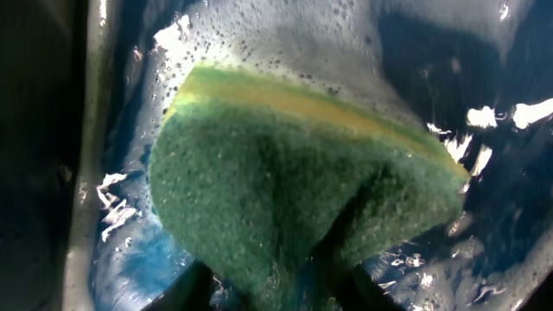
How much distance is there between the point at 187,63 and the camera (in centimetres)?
7.4

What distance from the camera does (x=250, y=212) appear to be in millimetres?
66

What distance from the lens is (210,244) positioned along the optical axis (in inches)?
2.78

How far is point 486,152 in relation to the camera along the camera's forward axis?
0.298 feet

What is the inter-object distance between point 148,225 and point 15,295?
5.4 cm

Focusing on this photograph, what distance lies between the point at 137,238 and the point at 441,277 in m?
0.11

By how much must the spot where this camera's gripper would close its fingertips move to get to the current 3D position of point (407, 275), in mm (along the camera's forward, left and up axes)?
(10, -50, -11)

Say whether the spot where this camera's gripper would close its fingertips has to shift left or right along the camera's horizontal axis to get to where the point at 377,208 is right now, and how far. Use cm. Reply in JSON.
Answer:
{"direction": "right", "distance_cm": 2.5}

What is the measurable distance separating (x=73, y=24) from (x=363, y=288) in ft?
0.30

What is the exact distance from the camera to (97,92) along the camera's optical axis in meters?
0.08

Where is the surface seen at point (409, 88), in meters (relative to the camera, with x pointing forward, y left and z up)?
(0.081, -0.039, 0.020)

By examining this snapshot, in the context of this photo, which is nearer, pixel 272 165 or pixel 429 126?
pixel 272 165

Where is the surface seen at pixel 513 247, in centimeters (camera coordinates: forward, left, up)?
(10.9, -9.3, -3.6)

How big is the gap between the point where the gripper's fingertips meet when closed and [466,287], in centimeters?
8.2

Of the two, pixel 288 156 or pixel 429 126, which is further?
pixel 429 126

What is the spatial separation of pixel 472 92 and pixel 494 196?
0.04m

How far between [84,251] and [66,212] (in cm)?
1.7

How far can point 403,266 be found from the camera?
4.07 inches

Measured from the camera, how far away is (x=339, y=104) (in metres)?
0.07

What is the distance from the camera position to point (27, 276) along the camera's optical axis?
9.2 centimetres

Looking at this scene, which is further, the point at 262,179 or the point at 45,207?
the point at 45,207

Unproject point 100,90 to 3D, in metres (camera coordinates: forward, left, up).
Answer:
(0.075, 0.048, 0.018)

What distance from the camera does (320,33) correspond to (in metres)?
0.07

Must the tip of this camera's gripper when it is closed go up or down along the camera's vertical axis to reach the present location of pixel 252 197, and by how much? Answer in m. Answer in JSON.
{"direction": "up", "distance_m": 0.024}

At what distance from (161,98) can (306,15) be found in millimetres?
44
